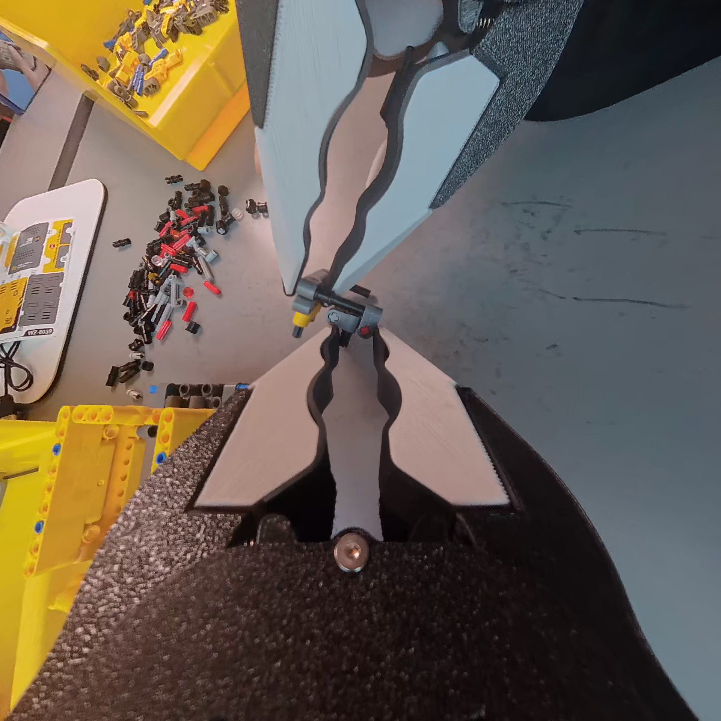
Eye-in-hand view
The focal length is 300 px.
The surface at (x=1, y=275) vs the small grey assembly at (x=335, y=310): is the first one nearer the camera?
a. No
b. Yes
a
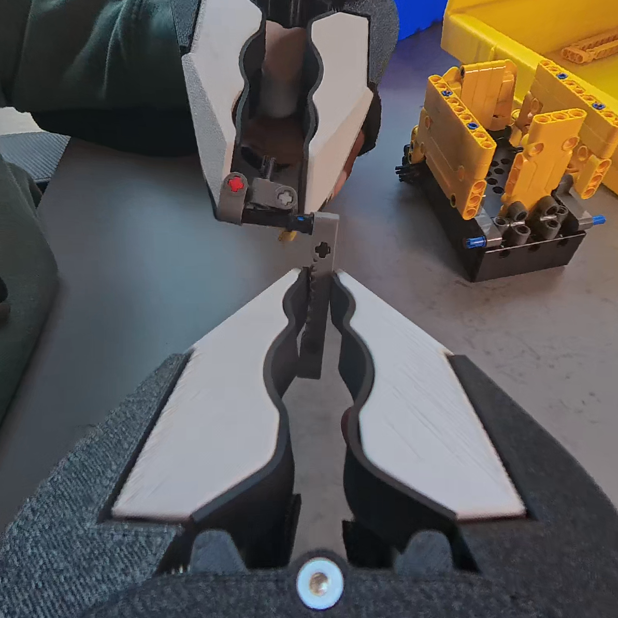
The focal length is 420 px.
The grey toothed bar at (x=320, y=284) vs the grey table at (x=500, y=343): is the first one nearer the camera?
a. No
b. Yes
b
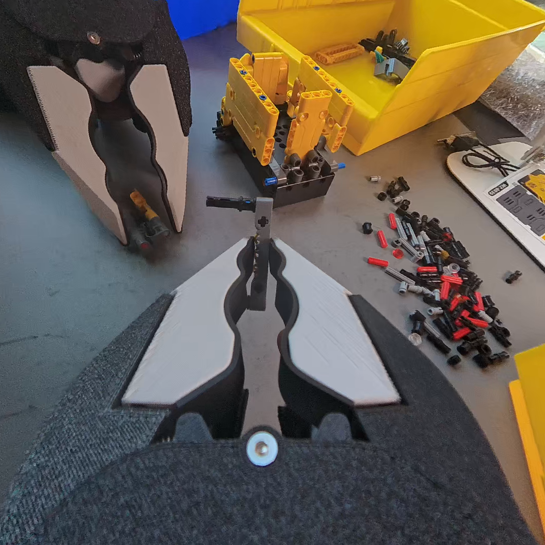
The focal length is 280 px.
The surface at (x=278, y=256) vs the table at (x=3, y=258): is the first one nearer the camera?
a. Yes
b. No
a
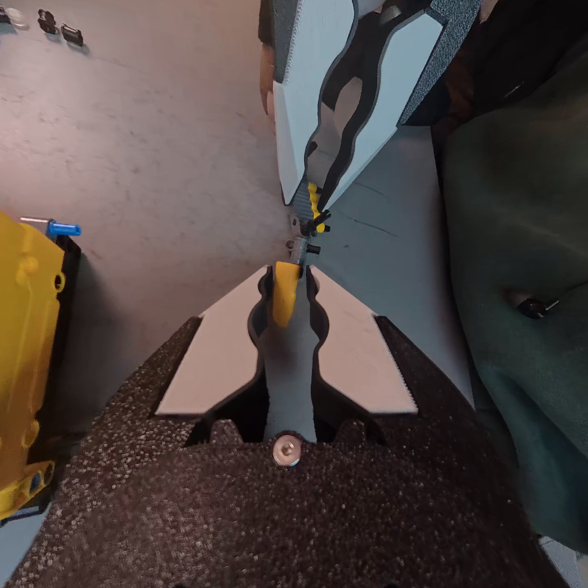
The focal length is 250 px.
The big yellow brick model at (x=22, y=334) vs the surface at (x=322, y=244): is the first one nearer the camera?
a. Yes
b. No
a
